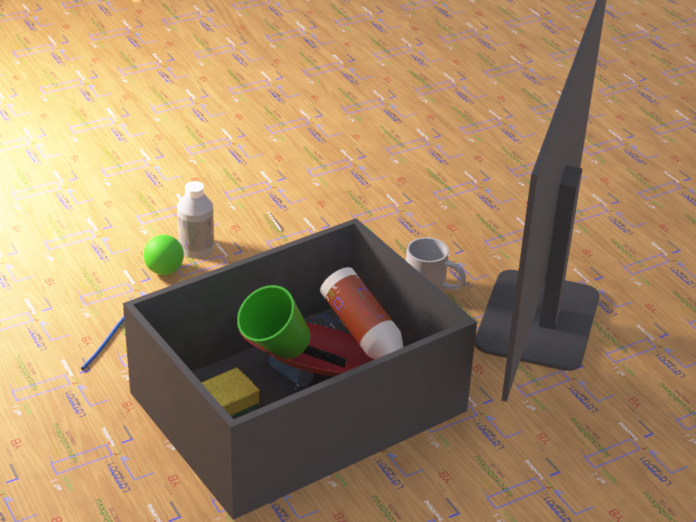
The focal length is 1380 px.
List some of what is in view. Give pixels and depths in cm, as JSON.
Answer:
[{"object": "cup", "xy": [271, 318], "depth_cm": 195.5}, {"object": "mug", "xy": [433, 262], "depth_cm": 221.1}]

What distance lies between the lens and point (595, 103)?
9.160 feet

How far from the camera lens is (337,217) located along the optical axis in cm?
243.7

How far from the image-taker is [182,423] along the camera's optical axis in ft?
6.250

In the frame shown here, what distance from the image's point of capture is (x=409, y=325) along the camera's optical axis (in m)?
2.088

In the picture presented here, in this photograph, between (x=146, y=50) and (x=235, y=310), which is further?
(x=146, y=50)

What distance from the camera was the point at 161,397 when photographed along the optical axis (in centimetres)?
194.3

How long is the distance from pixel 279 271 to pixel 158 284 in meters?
0.274

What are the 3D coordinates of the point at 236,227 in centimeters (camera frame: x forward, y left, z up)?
(240.4, 19.4, 5.8)

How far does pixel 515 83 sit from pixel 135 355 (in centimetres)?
119.3

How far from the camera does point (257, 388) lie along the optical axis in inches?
79.50

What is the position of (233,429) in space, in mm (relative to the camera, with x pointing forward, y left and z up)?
(1763, 146, -214)

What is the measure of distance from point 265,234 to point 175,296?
0.424 metres

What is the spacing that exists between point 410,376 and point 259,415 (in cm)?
24.8

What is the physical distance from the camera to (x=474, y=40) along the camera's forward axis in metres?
2.993

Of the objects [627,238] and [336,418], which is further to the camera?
[627,238]

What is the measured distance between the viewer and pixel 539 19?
3084mm

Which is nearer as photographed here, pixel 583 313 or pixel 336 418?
pixel 336 418
